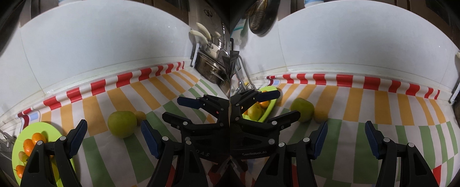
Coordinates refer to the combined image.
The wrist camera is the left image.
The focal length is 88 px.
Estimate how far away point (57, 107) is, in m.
0.206
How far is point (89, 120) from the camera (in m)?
0.177
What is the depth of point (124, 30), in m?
0.168
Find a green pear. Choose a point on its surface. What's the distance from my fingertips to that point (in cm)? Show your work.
Where the fingertips would meet: pixel (113, 120), depth ≈ 13.1 cm
Green pear: pixel (121, 124), depth ≈ 12.4 cm
Forward = object depth - fingertip depth = 12.4 - 13.1 = -0.7 cm
Right of the fingertips ≈ 1.2 cm
Down from the fingertips ≈ 0.4 cm
Straight-line distance = √(forward² + right² + down²) = √((-0.7)² + 1.2² + 0.4²) = 1.4 cm
